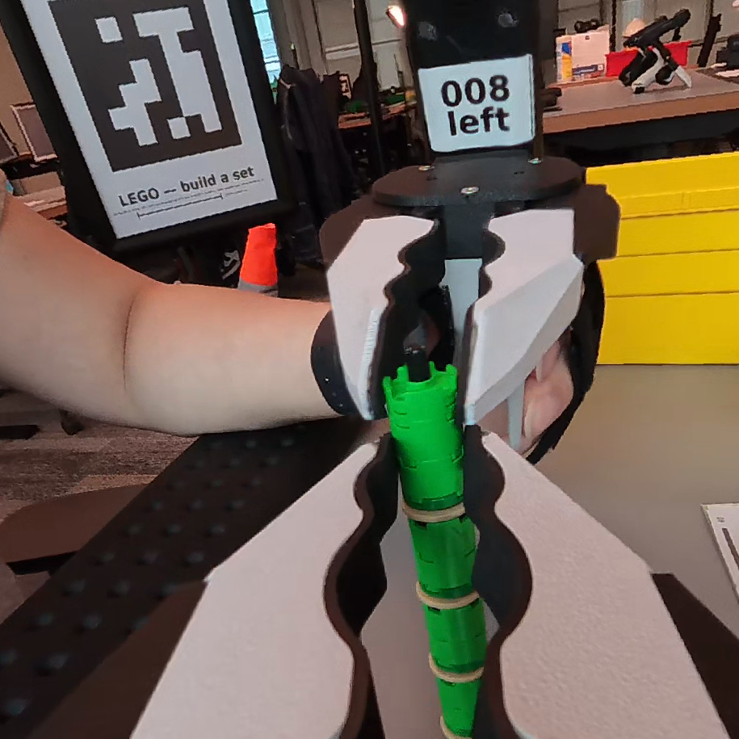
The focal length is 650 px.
Need the closer of the spot at x=535, y=157 and the spot at x=231, y=102 to the camera. Answer in JSON. -> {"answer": "spot at x=535, y=157"}
How far away from the viewer does the spot at x=437, y=432 sit in inches? Answer in JSON. -> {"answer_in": 5.3}
Depth estimate for the spot at x=648, y=579, please. I need it in inches. Answer in JSON. -> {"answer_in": 3.4}
Does the spot at x=119, y=328 or the spot at x=573, y=586 sit farther from the camera? Answer in JSON. -> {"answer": "spot at x=119, y=328"}
Distance between the spot at x=119, y=328 and the spot at x=503, y=538 please
I need it in inches. Answer in JSON. -> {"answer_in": 14.7}
